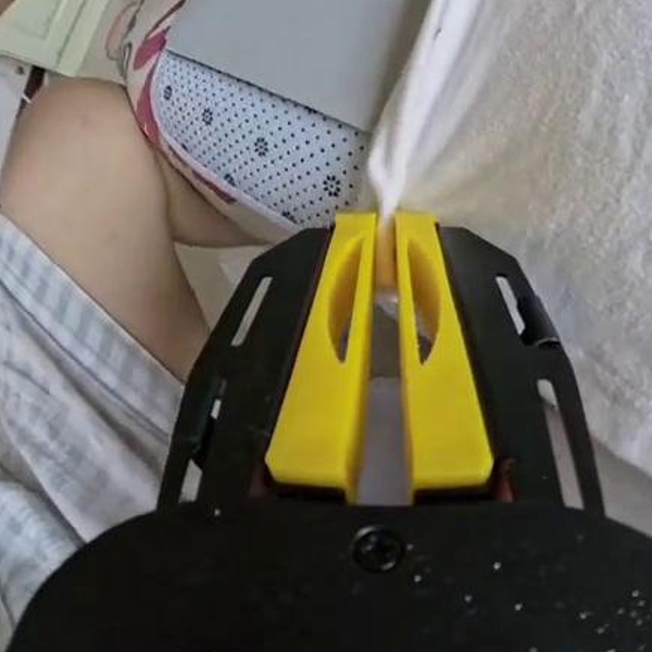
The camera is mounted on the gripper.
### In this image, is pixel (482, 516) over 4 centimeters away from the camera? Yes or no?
yes

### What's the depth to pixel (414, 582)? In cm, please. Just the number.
4.9

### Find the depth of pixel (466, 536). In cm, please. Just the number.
5.2

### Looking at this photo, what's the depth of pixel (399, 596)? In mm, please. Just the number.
48

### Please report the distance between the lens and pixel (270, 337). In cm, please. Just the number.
8.6

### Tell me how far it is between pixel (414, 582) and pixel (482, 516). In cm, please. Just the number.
1.3

